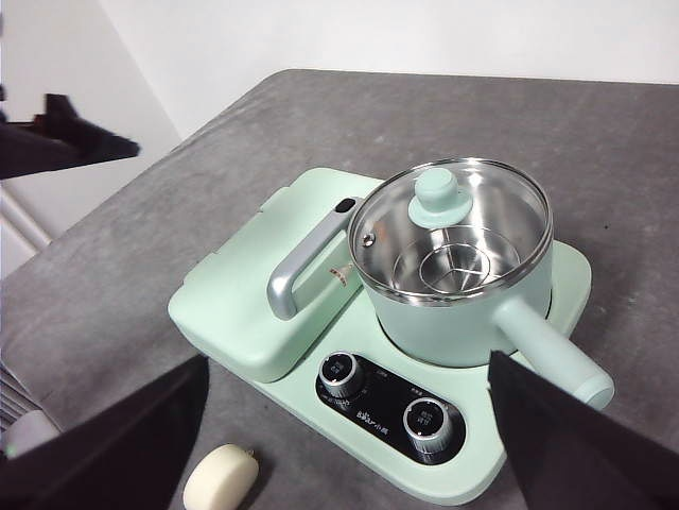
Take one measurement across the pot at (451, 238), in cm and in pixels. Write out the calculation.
Actual size: about 17.1 cm
Edges: (434, 363), (488, 160)
Size in pixels = sqrt((488 - 434)^2 + (363 - 160)^2) = 210 px
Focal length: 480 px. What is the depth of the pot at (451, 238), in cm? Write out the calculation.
Distance = focal length * actual size / size in pixels = 480 * 17.1 / 210 = 39.1 cm
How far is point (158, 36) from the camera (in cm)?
135.0
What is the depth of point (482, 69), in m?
0.811
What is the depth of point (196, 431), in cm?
11.5
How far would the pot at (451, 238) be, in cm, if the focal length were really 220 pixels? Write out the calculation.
Distance = focal length * actual size / size in pixels = 220 * 17.1 / 210 = 17.9 cm
